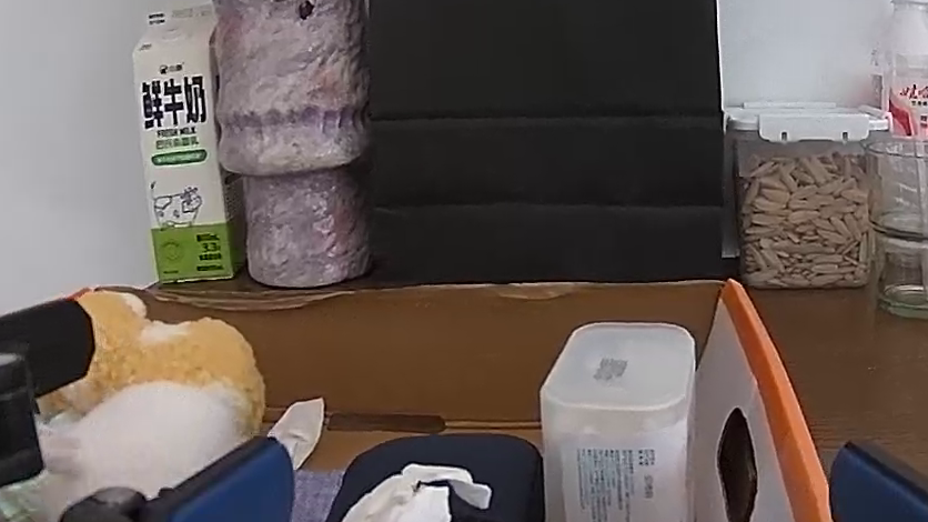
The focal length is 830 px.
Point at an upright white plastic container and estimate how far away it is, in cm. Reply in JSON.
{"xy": [619, 469], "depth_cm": 21.8}
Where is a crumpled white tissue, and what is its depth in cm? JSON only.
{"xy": [412, 520], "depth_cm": 19.5}
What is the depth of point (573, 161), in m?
0.566
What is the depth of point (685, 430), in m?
0.222
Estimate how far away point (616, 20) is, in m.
0.540
